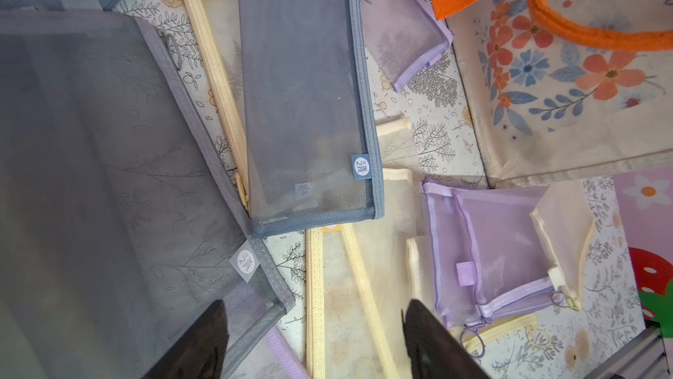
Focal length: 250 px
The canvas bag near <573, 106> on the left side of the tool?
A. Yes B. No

B

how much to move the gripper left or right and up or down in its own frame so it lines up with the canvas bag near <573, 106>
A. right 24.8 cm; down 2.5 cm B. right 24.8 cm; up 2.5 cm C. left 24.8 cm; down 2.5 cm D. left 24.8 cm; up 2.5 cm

B

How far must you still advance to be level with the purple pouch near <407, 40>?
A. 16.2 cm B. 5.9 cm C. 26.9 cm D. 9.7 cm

C

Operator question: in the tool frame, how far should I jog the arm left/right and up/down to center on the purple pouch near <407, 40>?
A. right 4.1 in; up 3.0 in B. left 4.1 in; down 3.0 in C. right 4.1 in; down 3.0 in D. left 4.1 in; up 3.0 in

A

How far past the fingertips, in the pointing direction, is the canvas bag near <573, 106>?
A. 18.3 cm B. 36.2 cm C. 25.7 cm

A

